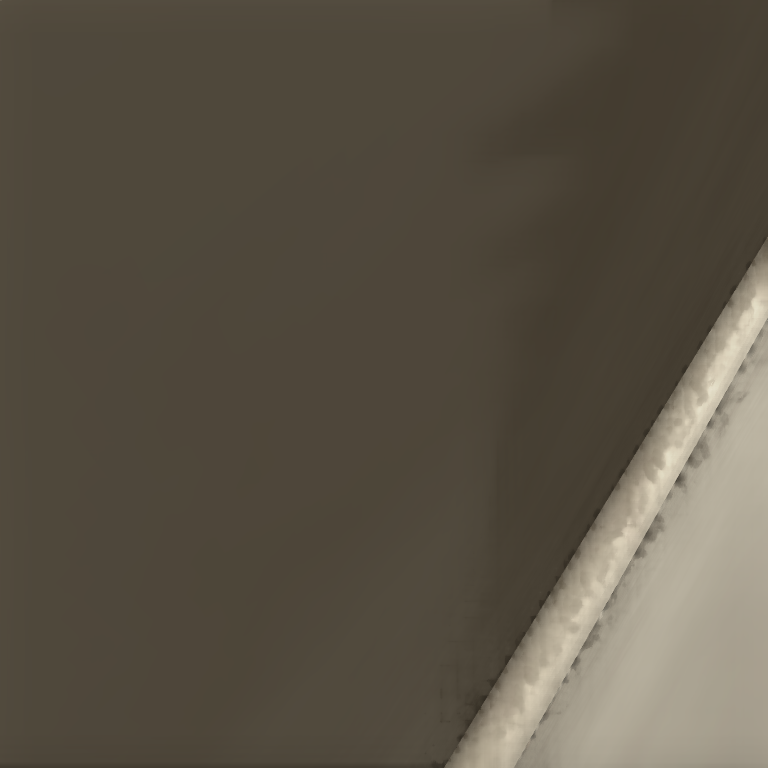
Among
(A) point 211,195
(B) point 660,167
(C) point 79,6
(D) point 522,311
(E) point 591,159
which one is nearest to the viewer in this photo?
(C) point 79,6

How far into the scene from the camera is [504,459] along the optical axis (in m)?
0.40

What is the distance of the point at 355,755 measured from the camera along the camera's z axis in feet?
1.49

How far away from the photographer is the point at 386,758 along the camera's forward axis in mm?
585

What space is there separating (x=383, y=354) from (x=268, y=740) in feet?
0.56

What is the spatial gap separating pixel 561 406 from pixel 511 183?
0.28m

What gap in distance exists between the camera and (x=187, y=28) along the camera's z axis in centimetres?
9.1

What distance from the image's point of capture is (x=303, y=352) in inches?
6.12

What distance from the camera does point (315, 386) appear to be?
168 mm

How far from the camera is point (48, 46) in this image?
7.8cm

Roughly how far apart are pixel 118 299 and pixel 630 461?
1629 mm

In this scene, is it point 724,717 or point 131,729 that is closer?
point 724,717

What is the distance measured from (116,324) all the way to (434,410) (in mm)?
157

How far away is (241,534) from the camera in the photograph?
0.566 feet

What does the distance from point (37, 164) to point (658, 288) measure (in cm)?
57.5

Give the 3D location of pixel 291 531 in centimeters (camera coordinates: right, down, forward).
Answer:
(-2.5, 4.0, 19.7)

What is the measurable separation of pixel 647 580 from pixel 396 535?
318 mm

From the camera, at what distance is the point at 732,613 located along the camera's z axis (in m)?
0.16

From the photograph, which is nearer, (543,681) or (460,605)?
(460,605)

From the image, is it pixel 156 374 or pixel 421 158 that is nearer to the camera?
pixel 156 374

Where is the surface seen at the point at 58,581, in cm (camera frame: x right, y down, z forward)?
(-5.5, 3.3, 12.3)

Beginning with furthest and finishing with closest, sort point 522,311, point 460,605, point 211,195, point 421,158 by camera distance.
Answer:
1. point 460,605
2. point 522,311
3. point 421,158
4. point 211,195

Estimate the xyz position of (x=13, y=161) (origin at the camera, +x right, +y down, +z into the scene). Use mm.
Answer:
(-41, -25, 81)
